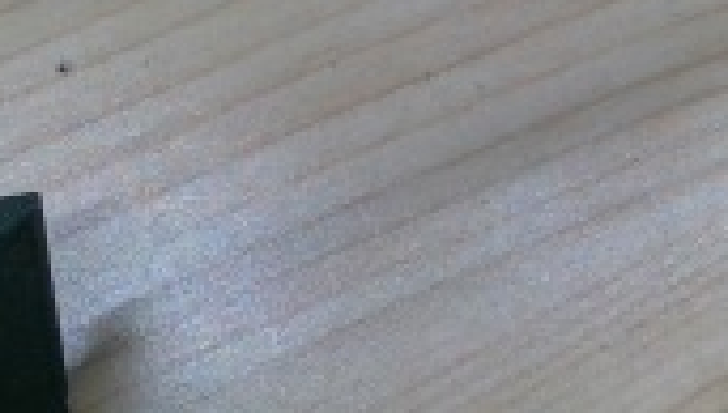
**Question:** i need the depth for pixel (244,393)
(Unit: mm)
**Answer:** Maybe 106 millimeters.

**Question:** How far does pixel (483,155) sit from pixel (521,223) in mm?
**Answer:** Roughly 10 millimeters in a straight line.

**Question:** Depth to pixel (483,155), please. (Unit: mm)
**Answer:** About 120 millimeters.

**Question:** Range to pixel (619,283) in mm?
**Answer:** Maybe 114 millimeters.

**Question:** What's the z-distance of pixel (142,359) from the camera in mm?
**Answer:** Estimated at 106 millimeters.

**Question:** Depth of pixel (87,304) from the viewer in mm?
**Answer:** Around 109 millimeters.

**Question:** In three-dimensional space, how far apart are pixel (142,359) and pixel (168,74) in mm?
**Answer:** Close to 40 millimeters.

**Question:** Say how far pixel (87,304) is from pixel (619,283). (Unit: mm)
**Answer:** Around 64 millimeters, point to point.

